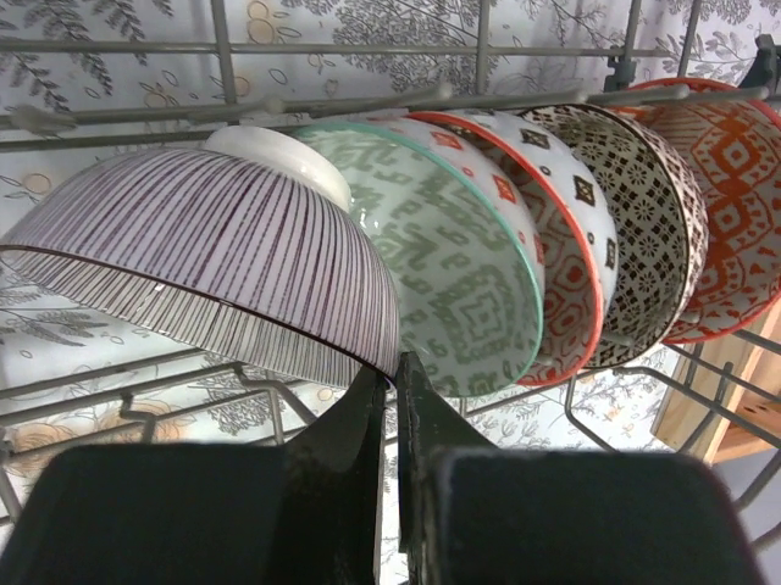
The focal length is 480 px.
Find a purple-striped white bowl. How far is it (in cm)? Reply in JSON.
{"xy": [199, 246], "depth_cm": 9.3}
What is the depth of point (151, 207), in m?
0.095
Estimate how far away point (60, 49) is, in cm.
17.3
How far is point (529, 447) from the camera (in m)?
0.034
